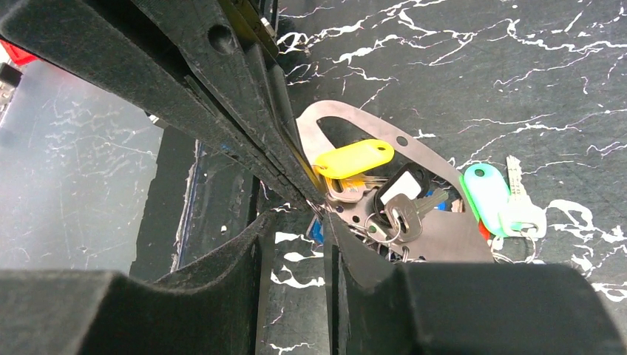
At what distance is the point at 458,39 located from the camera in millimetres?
248

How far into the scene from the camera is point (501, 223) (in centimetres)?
18.9

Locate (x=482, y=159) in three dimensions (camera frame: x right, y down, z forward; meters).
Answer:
(0.110, -0.014, 0.208)

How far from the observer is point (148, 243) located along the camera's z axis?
290 millimetres

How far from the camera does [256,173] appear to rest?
0.13 m

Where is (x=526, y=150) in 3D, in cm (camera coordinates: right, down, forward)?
(13.4, -1.9, 20.0)

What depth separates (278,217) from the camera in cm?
25.1

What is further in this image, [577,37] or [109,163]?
[109,163]

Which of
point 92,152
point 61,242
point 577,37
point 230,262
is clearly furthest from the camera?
point 92,152

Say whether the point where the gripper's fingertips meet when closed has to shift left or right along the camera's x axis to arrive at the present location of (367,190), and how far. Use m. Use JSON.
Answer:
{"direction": "right", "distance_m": 0.038}

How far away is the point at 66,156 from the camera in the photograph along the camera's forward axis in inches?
15.82

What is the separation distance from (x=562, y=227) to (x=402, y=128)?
115 mm

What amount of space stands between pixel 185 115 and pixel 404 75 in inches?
7.57

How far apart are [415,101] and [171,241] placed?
0.23 m

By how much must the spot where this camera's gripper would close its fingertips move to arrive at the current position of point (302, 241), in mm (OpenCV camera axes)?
(-1, 27, 86)

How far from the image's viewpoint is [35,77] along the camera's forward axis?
535 mm

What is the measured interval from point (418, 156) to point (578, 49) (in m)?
0.13

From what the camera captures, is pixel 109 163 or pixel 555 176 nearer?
pixel 555 176

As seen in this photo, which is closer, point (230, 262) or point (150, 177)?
point (230, 262)

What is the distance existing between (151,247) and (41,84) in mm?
430

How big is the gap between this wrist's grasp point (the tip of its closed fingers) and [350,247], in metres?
0.06

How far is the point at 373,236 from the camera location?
17.5cm

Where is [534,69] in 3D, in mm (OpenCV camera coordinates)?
(151, -76, 217)

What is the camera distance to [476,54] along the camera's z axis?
23.8 cm

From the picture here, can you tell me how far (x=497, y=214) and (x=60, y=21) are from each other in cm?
21.7

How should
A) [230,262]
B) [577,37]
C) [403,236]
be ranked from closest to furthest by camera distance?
[230,262]
[403,236]
[577,37]

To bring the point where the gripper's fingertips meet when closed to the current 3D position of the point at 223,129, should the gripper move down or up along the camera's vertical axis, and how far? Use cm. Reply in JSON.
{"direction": "up", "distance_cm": 3.7}
